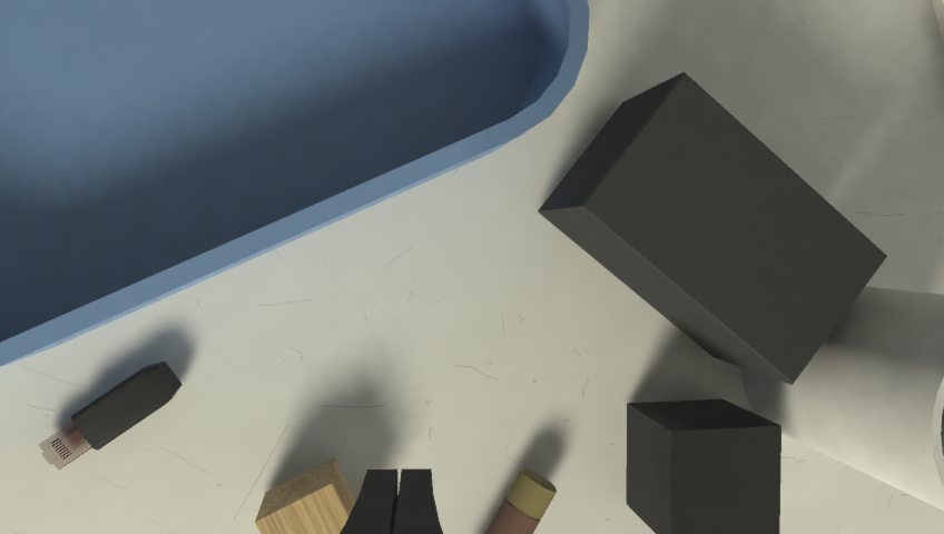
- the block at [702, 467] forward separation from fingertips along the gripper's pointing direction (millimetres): 85
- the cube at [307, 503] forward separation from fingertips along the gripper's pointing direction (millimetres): 81
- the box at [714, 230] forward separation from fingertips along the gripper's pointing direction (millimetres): 84
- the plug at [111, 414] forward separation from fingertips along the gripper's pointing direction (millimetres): 93
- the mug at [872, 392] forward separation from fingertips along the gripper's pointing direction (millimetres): 61
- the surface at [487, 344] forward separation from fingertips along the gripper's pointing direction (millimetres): 125
